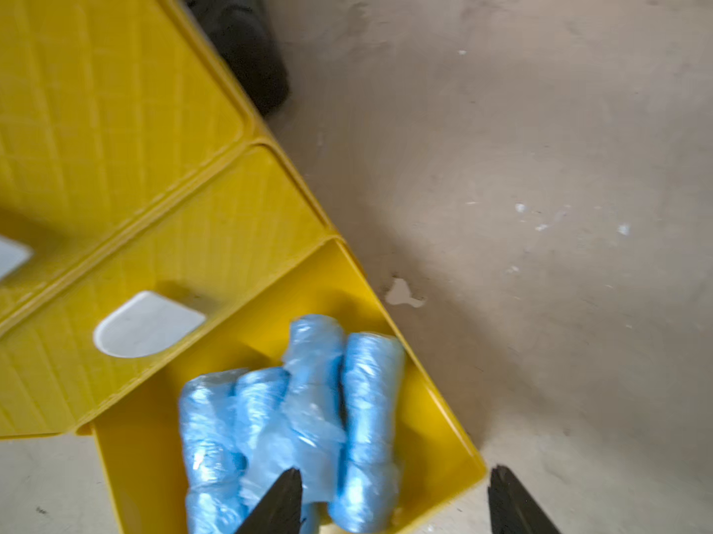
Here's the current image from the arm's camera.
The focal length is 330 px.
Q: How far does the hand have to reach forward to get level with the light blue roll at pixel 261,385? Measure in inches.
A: Approximately 4.1 in.
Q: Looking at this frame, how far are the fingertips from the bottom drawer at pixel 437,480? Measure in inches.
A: Something like 5.3 in.
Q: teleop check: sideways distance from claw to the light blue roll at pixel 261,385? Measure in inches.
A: Should be 3.4 in to the left.
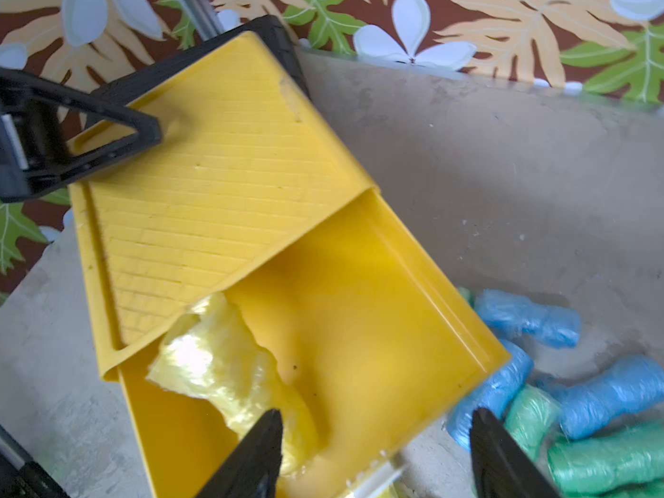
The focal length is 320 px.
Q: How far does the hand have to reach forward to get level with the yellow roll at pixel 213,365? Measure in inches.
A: Approximately 1.9 in.
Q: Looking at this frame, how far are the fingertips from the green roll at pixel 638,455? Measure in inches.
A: Something like 12.1 in.
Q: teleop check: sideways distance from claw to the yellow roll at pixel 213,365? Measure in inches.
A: Should be 3.0 in to the left.
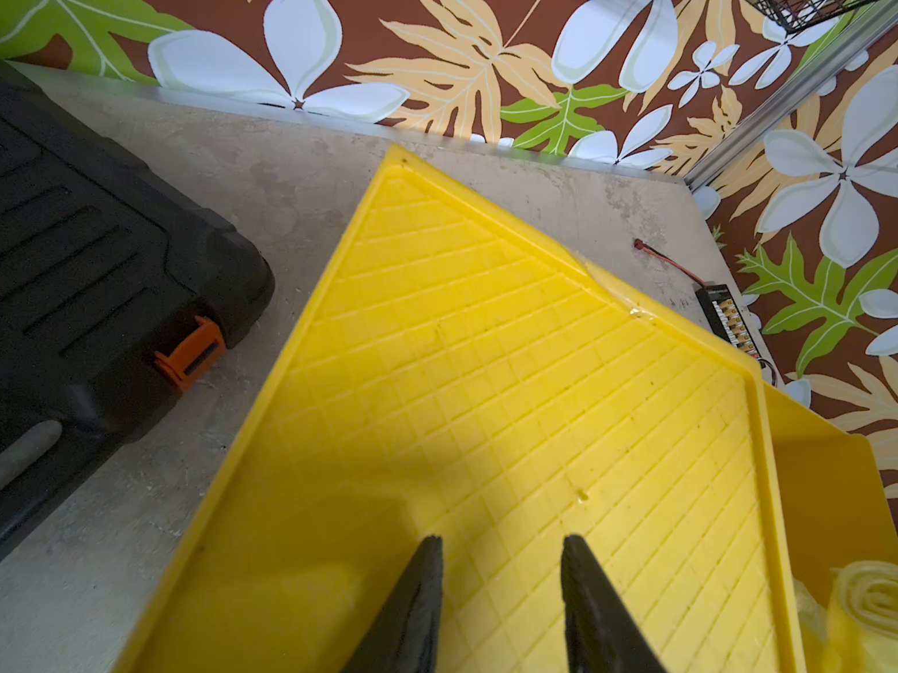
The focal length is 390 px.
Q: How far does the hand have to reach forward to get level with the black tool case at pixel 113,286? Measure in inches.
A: Approximately 5.2 in.
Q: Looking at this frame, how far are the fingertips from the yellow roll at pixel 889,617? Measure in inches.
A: Something like 8.3 in.
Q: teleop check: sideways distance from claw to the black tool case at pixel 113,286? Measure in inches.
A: Should be 8.3 in to the left.
